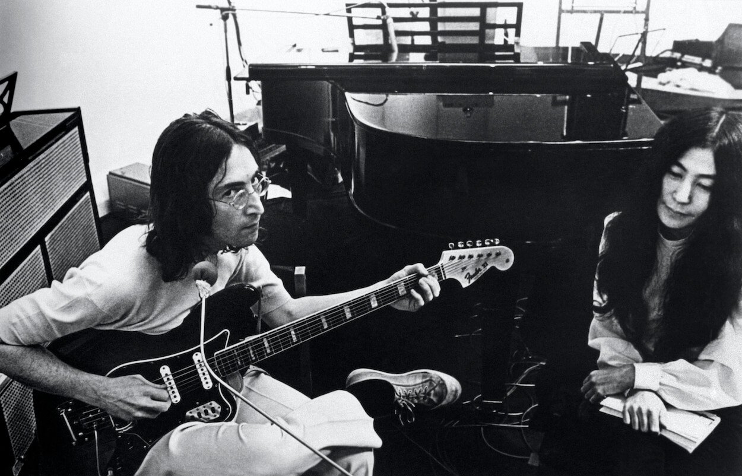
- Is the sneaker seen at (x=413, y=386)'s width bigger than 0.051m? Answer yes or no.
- yes
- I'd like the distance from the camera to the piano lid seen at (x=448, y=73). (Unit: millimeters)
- around 2947mm
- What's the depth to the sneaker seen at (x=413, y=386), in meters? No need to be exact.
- around 2.29m
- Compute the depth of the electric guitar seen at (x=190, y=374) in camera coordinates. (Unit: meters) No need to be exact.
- around 2.05m
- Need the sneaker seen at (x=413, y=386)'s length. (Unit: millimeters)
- around 280mm
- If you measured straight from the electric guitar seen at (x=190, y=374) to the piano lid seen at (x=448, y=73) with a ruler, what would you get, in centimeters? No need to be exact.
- around 138cm
